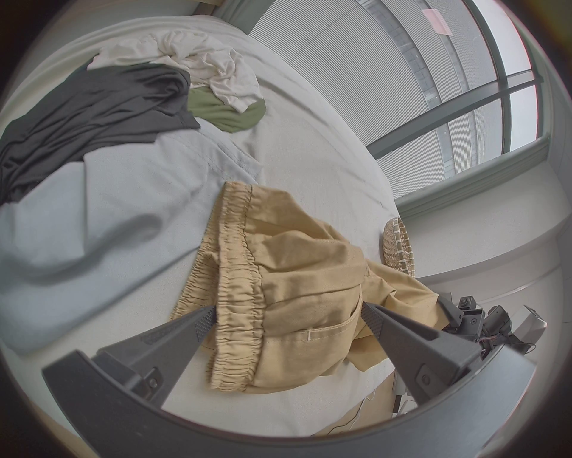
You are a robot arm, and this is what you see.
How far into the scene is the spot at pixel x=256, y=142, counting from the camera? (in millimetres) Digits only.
249

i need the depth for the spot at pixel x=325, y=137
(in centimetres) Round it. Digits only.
47

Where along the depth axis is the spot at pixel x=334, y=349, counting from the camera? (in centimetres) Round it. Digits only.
9

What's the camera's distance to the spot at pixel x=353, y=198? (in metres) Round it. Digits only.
0.45

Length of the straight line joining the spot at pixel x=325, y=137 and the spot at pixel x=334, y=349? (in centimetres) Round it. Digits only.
55

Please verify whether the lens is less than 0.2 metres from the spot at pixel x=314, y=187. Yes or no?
no

